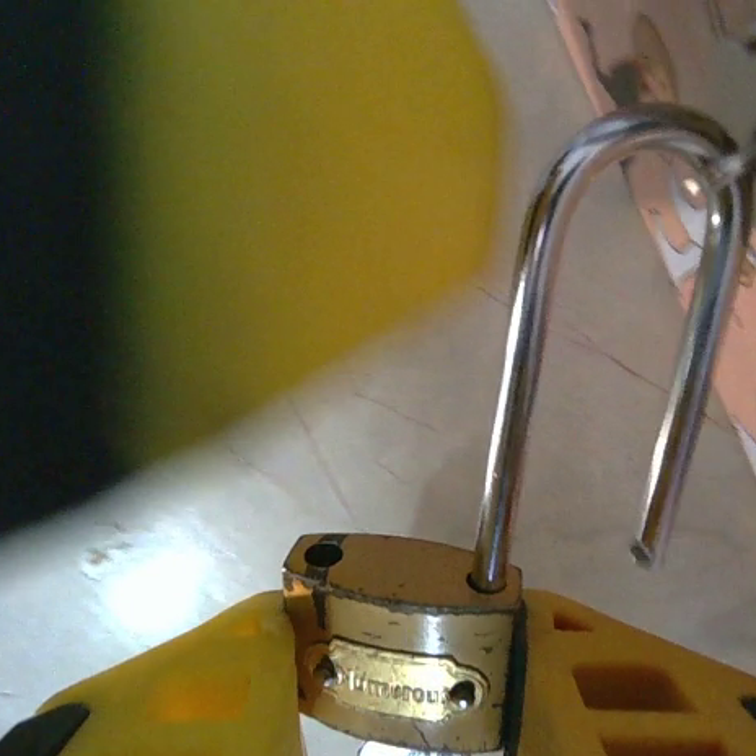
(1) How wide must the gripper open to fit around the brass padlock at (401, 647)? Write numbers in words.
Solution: Three centimetres
